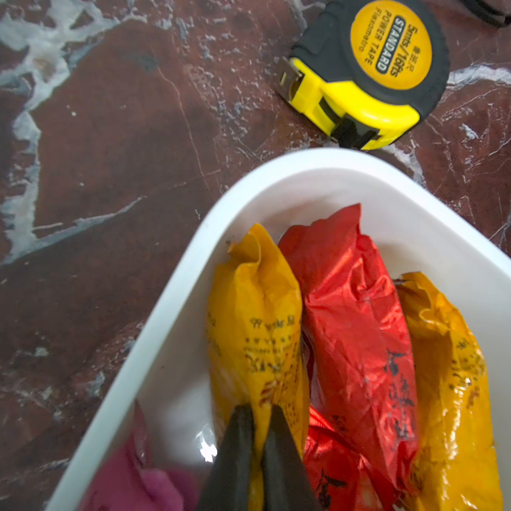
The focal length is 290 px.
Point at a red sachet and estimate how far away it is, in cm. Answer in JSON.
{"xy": [354, 325], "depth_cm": 10.0}
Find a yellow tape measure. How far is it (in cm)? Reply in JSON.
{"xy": [365, 70], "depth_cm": 12.8}
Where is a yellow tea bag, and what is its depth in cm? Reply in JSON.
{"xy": [254, 300], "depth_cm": 8.2}
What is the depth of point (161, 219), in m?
0.134
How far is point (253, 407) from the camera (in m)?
0.077
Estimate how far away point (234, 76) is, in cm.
14.6
